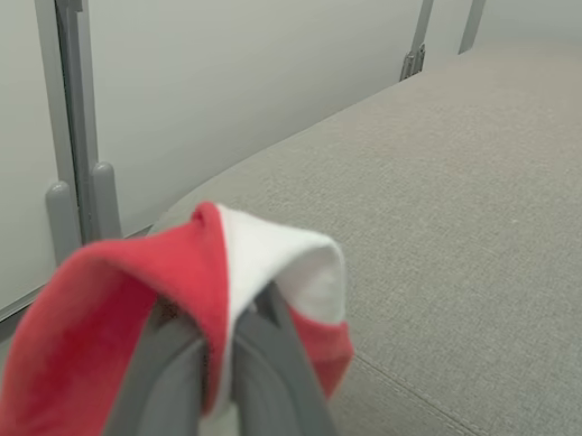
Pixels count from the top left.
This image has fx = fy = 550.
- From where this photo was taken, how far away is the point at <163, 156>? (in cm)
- The depth is 90.7 cm.
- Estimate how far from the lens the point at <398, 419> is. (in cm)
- Somewhere near 39.6 cm.
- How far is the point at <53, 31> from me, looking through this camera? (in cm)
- About 64.3 cm from the camera.
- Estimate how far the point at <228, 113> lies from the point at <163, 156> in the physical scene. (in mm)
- The distance is about 162 mm.
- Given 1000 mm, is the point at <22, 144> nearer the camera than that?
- yes
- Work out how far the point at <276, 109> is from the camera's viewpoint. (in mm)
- Estimated at 1122 mm.
